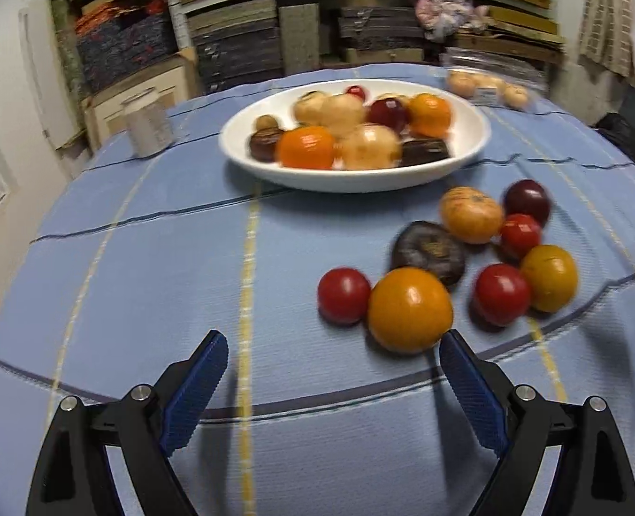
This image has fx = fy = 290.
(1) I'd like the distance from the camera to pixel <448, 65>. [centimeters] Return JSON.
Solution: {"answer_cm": 34.4}
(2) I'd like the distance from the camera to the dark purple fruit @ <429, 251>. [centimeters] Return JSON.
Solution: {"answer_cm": 14.2}
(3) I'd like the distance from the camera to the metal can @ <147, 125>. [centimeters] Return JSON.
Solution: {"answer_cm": 30.4}
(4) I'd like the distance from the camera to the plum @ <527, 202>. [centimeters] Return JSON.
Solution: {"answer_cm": 15.1}
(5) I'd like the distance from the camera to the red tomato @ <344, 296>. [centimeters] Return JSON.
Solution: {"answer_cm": 13.4}
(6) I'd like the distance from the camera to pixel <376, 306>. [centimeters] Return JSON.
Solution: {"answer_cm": 12.4}
